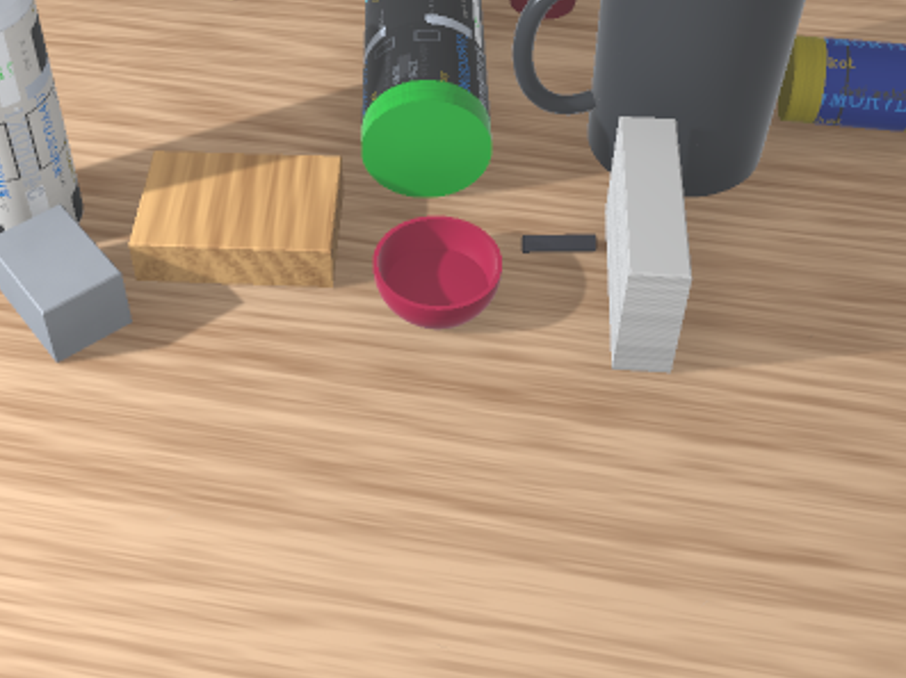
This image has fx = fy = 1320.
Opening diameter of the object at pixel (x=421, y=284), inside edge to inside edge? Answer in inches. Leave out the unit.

2.1

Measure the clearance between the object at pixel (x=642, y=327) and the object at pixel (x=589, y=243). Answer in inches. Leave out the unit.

0.2

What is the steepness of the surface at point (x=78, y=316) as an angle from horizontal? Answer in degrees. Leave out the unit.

90

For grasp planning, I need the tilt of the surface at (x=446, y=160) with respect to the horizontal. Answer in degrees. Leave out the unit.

90

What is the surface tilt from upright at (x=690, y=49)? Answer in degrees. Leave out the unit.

1

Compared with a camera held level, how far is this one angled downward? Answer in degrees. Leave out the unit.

50

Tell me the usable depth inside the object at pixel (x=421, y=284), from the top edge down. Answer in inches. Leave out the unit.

0.6

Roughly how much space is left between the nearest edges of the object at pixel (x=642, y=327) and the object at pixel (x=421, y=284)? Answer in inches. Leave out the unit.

1.9

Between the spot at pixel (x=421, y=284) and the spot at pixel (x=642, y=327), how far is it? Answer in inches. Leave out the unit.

4.1

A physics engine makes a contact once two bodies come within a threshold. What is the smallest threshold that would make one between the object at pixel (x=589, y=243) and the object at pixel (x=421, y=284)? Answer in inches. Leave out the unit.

0.8

